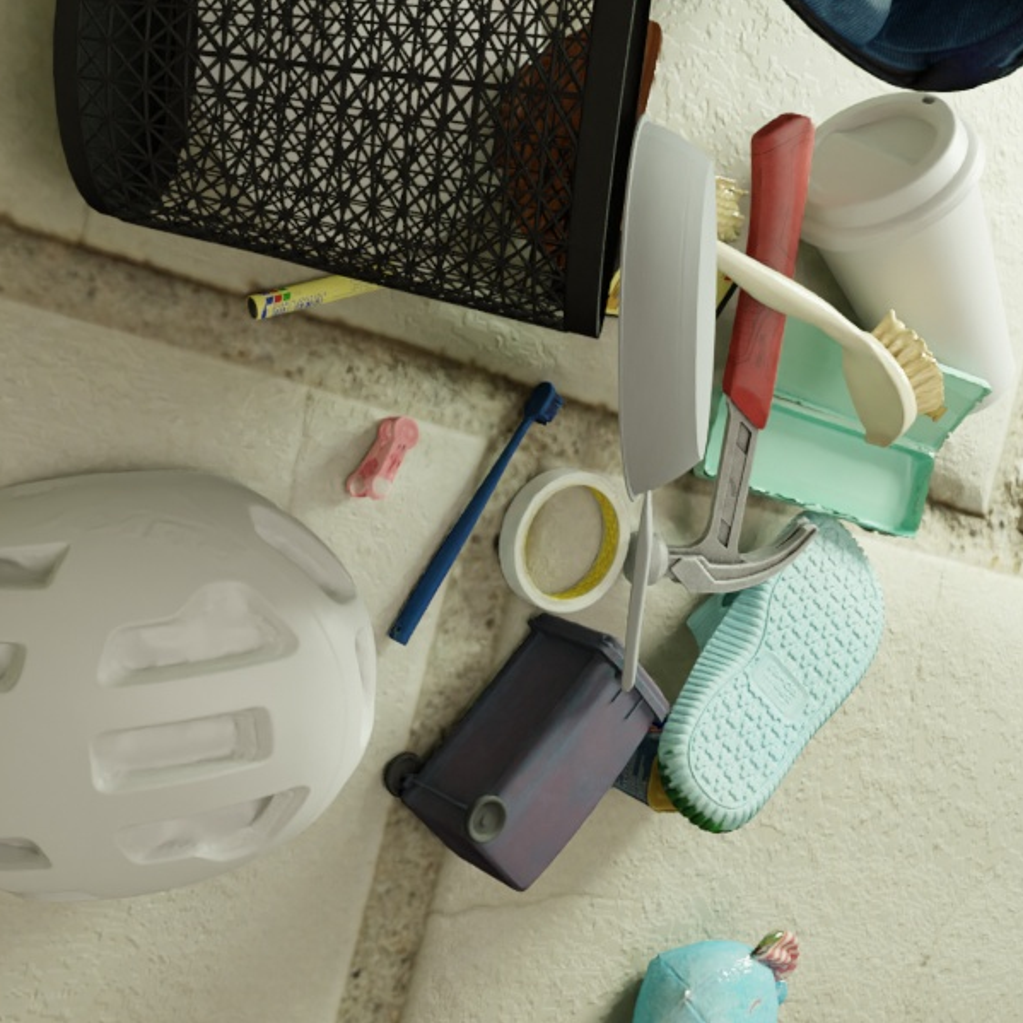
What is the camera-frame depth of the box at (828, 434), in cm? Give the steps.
Edges: (711, 394), (933, 466)
Real size parallel to the image plane ~ 16.3 cm
Size in the image = sqrt((933 - 711)**2 + (466 - 394)**2) = 233 px
Focal length ~ 1570 px
Depth = focal length * real size / size in the image = 1570 * 16.3 / 233 = 109.8 cm
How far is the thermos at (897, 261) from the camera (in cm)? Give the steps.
Edges: (949, 104), (992, 400)
Real size parallel to the image plane ~ 20.8 cm
Size in the image = sqrt((992 - 949)**2 + (400 - 104)**2) = 299 px
Depth = focal length * real size / size in the image = 1570 * 20.8 / 299 = 109.2 cm
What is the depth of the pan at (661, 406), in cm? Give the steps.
Edges: (664, 126), (635, 683)
Real size parallel to the image plane ~ 30.8 cm
Size in the image = sqrt((664 - 635)**2 + (683 - 126)**2) = 558 px
Depth = focal length * real size / size in the image = 1570 * 30.8 / 558 = 86.7 cm
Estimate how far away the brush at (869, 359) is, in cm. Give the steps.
Edges: (713, 242), (893, 444)
Real size parallel to the image plane ~ 16.6 cm
Size in the image = sqrt((893 - 713)**2 + (444 - 242)**2) = 271 px
Depth = focal length * real size / size in the image = 1570 * 16.6 / 271 = 96.2 cm
